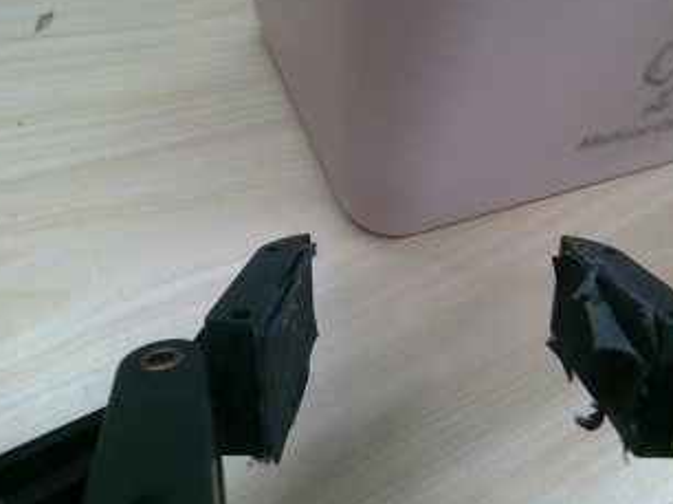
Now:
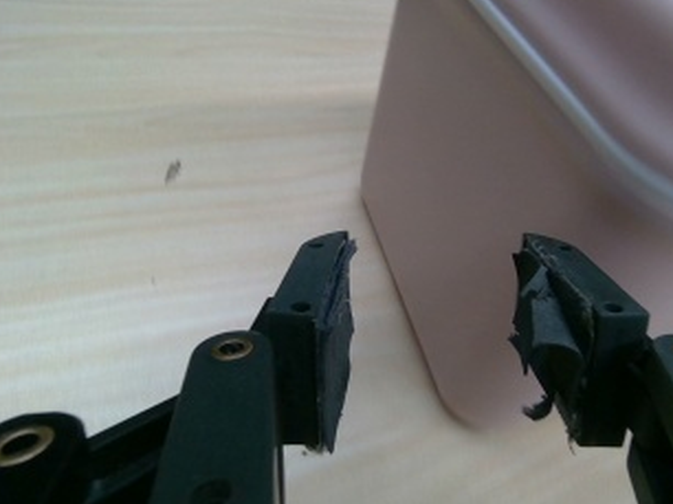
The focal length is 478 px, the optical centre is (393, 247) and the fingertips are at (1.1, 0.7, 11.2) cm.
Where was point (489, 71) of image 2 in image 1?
out of view
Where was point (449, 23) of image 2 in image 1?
out of view
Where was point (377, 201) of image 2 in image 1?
[282, 43]
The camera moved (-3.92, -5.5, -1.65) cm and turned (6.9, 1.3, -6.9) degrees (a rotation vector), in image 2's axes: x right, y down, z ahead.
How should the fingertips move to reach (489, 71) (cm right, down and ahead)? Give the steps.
Match in image 1: out of view, so can't triangulate
Depth: about 13.3 cm
Right of the camera = (x - centre x) * depth / focal length = (489 - 393) * 13.3 / 478 = 2.7 cm
Down from the camera = (y - centre y) * depth / focal length = (71 - 247) * 13.3 / 478 = -4.9 cm
From the fingertips = (right, down, depth) - fingertips = (2.7, -4.9, 13.3) - (1.1, 0.7, 11.2) = (1.6, -5.6, 2.1) cm
Would the fingertips close on that exact spot? no
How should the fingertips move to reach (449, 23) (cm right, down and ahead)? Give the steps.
Match in image 1: out of view, so can't triangulate
Depth: about 15.9 cm
Right of the camera = (x - centre x) * depth / focal length = (449 - 393) * 15.9 / 478 = 1.9 cm
Down from the camera = (y - centre y) * depth / focal length = (23 - 247) * 15.9 / 478 = -7.5 cm
From the fingertips = (right, down, depth) - fingertips = (1.9, -7.5, 15.9) - (1.1, 0.7, 11.2) = (0.8, -8.2, 4.7) cm
Would the fingertips close on that exact spot? no
